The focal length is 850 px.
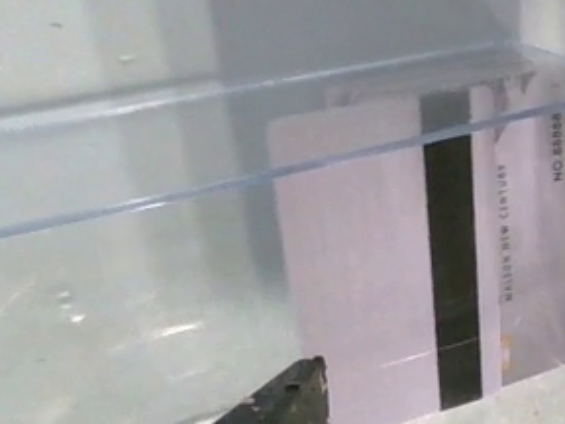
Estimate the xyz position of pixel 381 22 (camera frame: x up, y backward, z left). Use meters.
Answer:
(0.048, -0.216, -0.025)

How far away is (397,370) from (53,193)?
0.304 ft

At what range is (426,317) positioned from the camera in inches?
8.49

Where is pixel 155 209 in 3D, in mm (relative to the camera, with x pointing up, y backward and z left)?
(0, -218, 29)

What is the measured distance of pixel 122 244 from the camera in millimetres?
219

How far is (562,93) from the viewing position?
20.4 cm

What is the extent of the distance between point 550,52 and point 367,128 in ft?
0.207

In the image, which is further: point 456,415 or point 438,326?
point 456,415

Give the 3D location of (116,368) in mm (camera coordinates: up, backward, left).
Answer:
(-40, -230, 41)

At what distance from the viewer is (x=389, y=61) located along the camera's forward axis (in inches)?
8.66

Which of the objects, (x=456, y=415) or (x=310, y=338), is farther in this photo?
(x=456, y=415)

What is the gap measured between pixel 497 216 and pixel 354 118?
4.3cm

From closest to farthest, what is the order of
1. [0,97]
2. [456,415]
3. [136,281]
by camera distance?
[0,97]
[136,281]
[456,415]

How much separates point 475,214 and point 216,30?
0.075 metres

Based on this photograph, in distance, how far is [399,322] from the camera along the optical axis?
0.216 m

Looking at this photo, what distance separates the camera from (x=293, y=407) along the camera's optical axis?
120 millimetres

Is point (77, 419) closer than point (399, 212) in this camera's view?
No

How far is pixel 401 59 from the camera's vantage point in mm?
221

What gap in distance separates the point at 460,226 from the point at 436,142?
0.023 m

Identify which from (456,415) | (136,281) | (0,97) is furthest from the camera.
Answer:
(456,415)

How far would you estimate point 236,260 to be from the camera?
0.228 m

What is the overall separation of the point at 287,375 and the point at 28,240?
0.099m

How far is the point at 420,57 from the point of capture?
22.2cm
